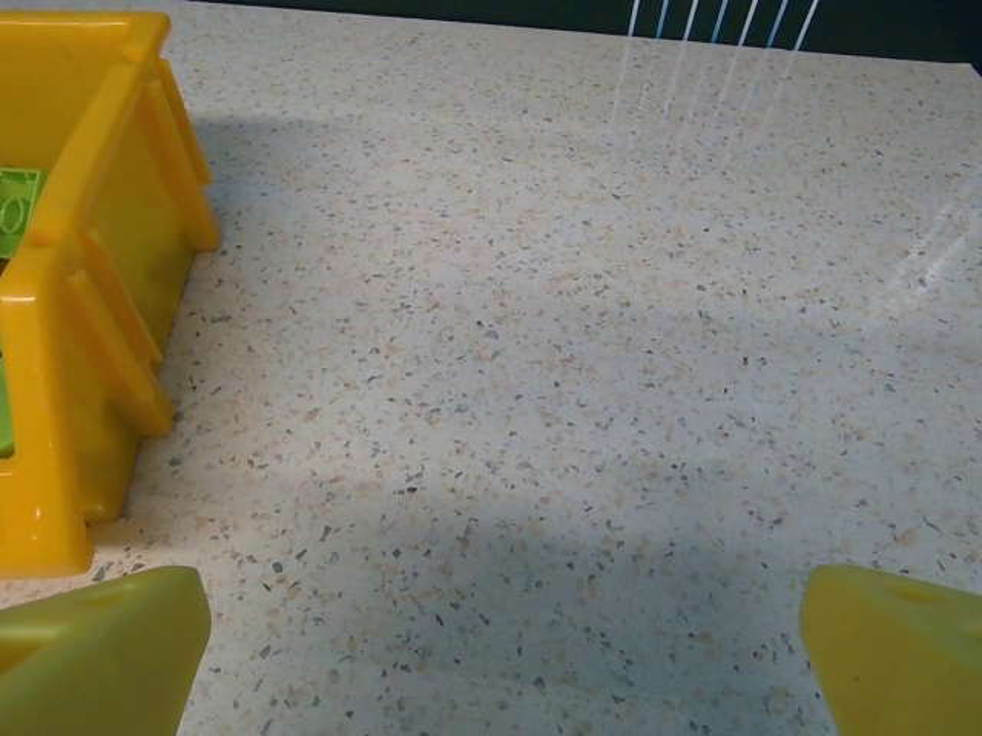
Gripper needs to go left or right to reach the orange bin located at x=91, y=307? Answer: left
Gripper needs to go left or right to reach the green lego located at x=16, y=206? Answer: left
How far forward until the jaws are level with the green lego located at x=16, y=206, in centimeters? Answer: 15.1 centimeters
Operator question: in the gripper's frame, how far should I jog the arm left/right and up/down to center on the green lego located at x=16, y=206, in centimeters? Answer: left by 17.5 centimeters, up by 3.2 centimeters
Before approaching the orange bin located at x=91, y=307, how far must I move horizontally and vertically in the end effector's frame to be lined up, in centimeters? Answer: left by 9.9 centimeters, up by 2.3 centimeters
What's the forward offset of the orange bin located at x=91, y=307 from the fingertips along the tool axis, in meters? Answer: 0.068 meters
